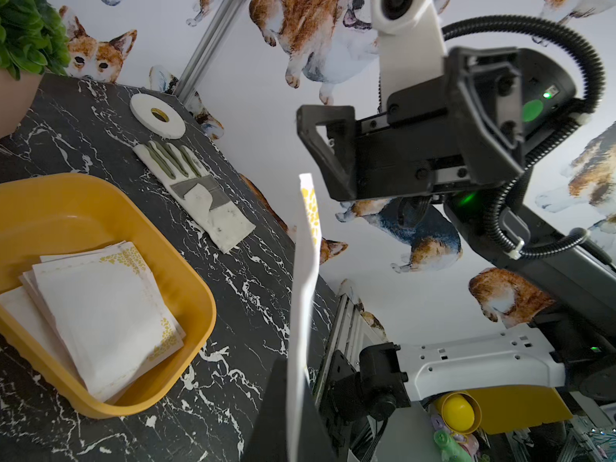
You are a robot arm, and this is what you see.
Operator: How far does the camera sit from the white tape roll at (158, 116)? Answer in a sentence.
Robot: That's 56.0 centimetres.
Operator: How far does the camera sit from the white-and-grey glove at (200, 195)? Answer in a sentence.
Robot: That's 50.4 centimetres.
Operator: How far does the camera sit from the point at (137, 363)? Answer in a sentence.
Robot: That's 26.2 centimetres.
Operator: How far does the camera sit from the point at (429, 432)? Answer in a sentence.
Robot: That's 66.7 centimetres.
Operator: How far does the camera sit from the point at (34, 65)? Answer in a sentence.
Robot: That's 23.2 centimetres.
